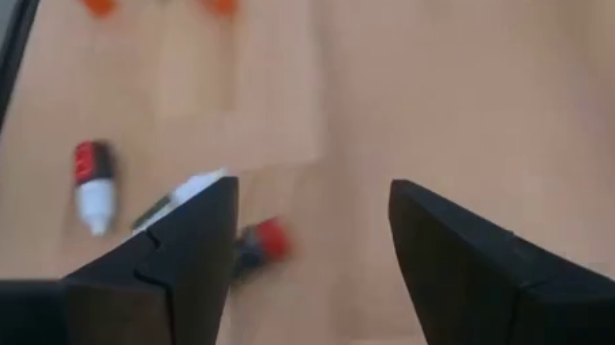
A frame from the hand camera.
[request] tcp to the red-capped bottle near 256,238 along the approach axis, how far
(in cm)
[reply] 6.4 cm.
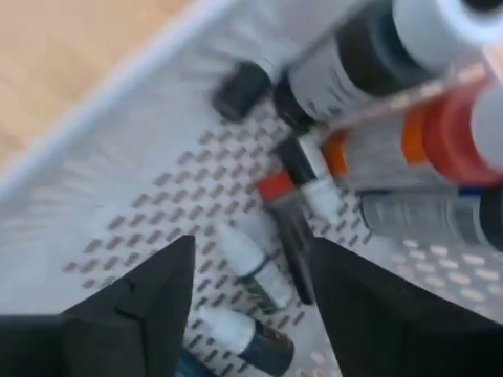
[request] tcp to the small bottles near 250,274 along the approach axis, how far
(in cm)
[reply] 4.0 cm.
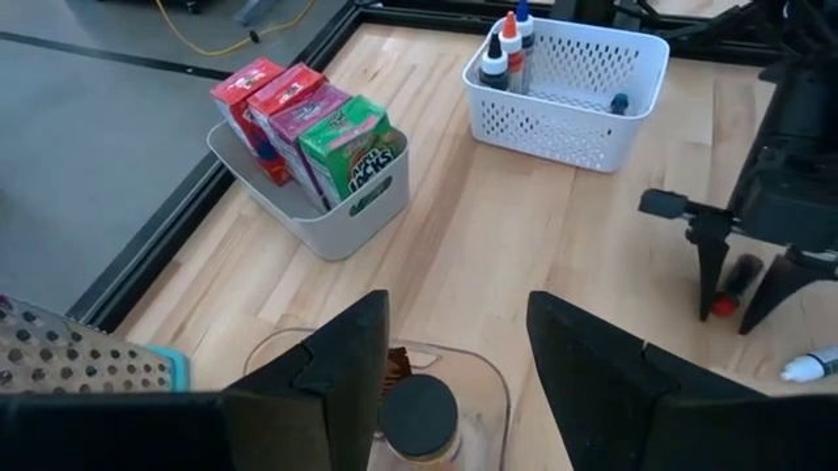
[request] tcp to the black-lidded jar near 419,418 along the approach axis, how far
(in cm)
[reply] 9.4 cm.
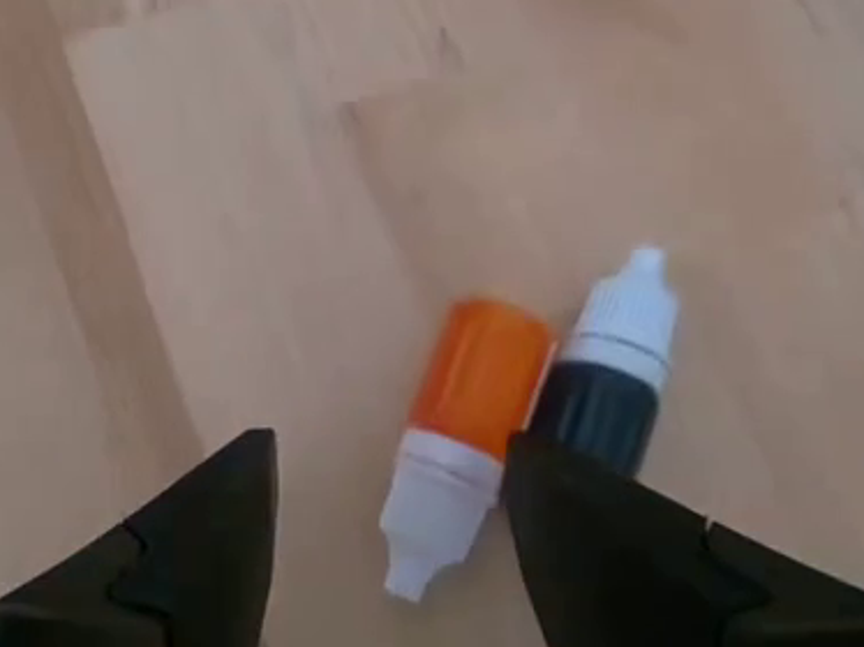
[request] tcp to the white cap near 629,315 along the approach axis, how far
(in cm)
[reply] 2.4 cm.
